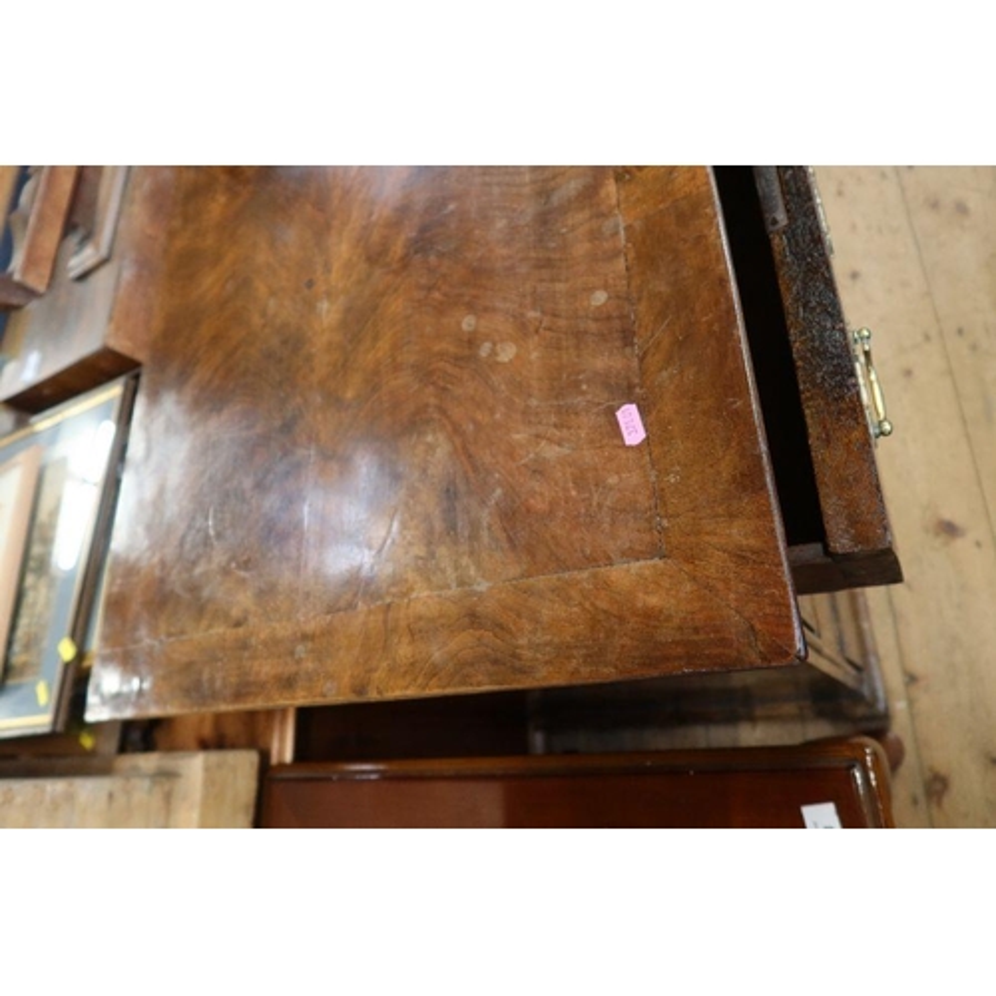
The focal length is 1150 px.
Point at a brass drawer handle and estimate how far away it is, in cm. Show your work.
Location: (871, 385)
Opposite edges: (859, 329), (881, 435)
Span in the image = √((881 - 859)² + (435 - 329)²) = 108 px
True span ≈ 8.6 cm
Depth = focal length · true span / span in the image = 1150 · 8.6 / 108 = 91.6 cm
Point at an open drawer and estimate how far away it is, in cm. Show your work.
Location: (807, 381)
Opposite edges: (759, 170), (851, 584)
Span in the image = √((851 - 759)² + (584 - 170)²) = 424 px
True span ≈ 31.7 cm
Depth = focal length · true span / span in the image = 1150 · 31.7 / 424 = 86.0 cm
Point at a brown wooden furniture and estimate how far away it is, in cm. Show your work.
Location: (590, 787)
Opposite edges: (267, 799), (883, 781)
Span in the image = √((883 - 267)² + (799 - 781)²) = 616 px
True span ≈ 58.9 cm
Depth = focal length · true span / span in the image = 1150 · 58.9 / 616 = 110.0 cm
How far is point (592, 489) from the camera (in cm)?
82.7
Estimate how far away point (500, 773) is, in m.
1.166
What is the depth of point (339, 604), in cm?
95.0
